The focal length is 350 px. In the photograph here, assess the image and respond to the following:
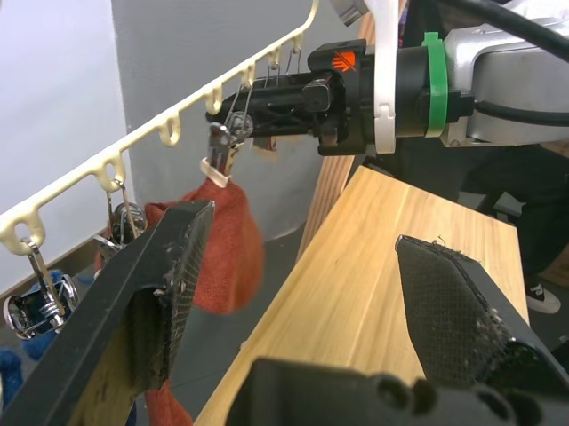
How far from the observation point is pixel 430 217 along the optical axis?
56.4cm

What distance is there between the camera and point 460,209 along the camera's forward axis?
0.578 meters

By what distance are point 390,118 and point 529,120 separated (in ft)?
0.209

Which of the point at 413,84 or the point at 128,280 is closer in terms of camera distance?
the point at 128,280

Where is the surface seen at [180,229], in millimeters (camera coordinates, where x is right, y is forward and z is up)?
(-23, 78, -4)

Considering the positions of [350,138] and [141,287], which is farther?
[350,138]

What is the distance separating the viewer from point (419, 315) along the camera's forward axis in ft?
0.299

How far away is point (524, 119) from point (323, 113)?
0.096 m

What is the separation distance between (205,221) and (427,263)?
0.194ft

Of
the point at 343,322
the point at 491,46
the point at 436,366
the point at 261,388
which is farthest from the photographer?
the point at 343,322

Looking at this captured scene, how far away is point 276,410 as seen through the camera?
55 millimetres

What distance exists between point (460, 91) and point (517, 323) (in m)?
0.145

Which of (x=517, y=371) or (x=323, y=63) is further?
(x=323, y=63)

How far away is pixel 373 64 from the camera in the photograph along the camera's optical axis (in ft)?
0.602

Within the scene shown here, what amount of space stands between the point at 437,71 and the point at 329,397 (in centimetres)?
17.4

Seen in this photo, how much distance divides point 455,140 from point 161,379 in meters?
0.187

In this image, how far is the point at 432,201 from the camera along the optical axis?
59.8 centimetres

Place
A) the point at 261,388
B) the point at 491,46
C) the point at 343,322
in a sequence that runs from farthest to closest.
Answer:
1. the point at 343,322
2. the point at 491,46
3. the point at 261,388

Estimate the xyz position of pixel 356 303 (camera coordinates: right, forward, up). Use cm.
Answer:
(8.6, 42.6, -11.1)

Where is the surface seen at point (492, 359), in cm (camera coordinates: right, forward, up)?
(3.9, 6.5, -2.8)

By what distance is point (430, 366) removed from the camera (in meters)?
0.084

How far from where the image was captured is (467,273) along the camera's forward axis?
7.7 cm

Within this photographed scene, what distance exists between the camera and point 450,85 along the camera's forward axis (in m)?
0.179
